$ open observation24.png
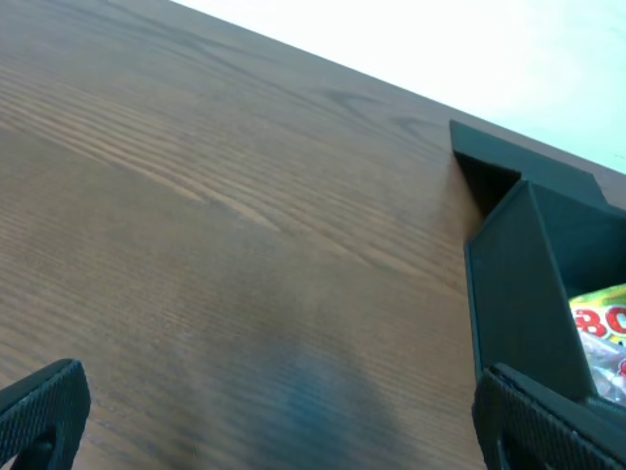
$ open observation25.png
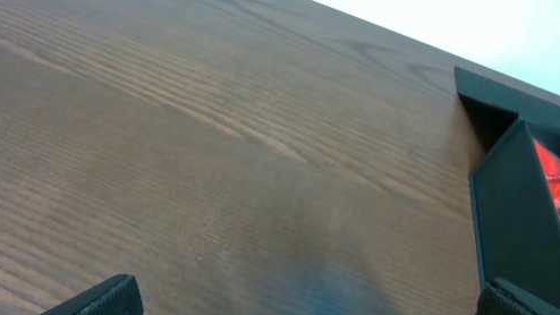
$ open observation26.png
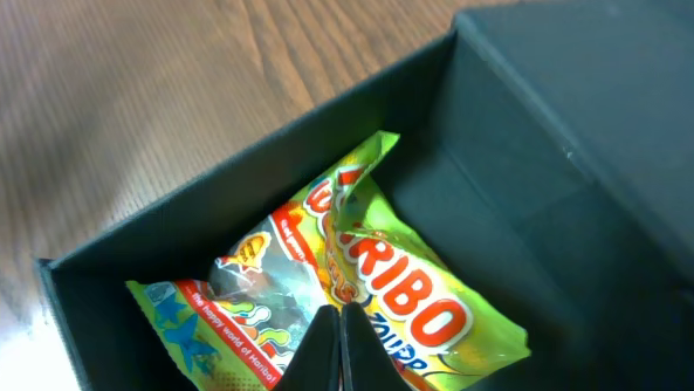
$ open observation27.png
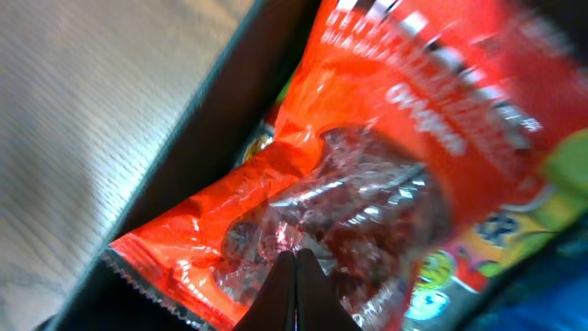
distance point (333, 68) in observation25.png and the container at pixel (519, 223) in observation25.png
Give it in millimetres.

270 mm

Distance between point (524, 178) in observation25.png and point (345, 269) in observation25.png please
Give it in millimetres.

157 mm

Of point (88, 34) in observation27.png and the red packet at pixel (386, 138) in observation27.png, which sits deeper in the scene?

point (88, 34) in observation27.png

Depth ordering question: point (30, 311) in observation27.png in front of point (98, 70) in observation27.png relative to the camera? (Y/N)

N

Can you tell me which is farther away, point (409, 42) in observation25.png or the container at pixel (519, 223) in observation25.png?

point (409, 42) in observation25.png

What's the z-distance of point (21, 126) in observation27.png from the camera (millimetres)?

183 mm

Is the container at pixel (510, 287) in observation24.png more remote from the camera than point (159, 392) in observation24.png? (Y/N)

Y

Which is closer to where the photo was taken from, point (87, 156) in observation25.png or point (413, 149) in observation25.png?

point (87, 156) in observation25.png

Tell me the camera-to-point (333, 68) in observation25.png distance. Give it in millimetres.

446 mm

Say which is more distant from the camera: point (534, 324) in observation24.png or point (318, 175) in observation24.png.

point (318, 175) in observation24.png

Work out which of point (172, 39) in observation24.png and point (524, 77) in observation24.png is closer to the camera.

point (172, 39) in observation24.png

